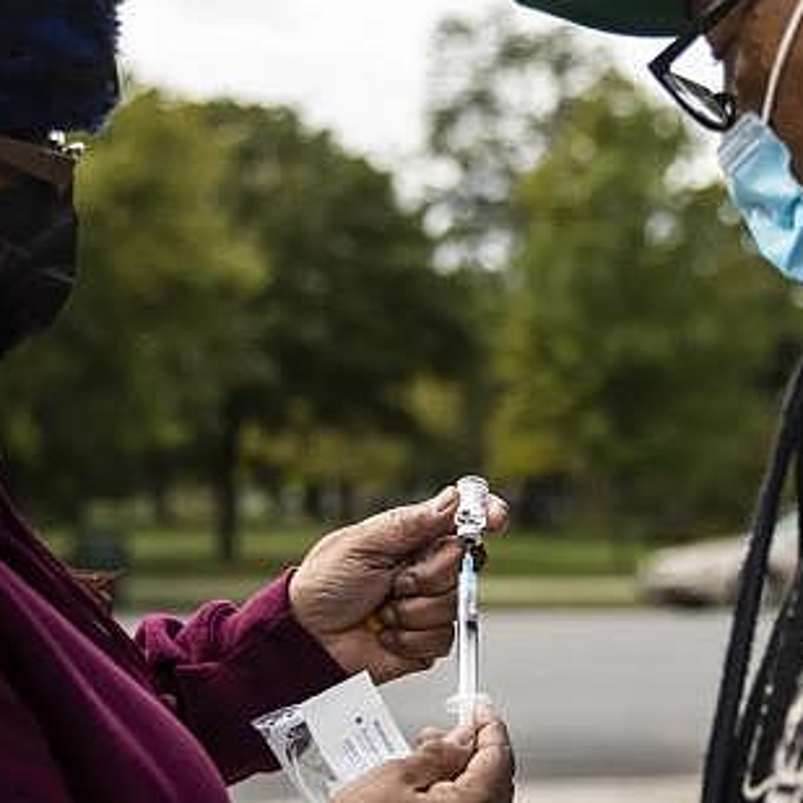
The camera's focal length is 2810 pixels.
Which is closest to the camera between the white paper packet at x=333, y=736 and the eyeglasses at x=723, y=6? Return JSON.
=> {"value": "eyeglasses"}
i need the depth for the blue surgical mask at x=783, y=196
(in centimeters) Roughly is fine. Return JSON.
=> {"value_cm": 117}
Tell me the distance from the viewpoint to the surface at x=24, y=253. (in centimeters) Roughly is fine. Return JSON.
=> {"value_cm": 112}
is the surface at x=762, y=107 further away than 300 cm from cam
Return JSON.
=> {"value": false}
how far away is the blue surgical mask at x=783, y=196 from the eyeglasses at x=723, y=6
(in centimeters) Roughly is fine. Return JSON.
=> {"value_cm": 9}
